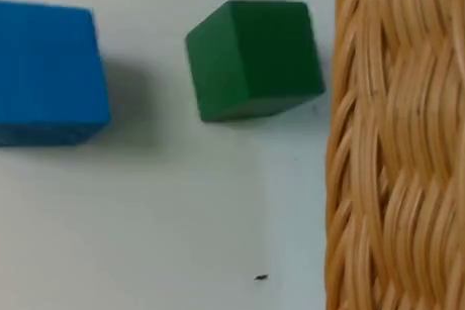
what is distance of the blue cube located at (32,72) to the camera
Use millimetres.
~263 mm

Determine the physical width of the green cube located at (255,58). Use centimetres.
~6.9 cm

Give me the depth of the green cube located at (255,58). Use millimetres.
~316 mm

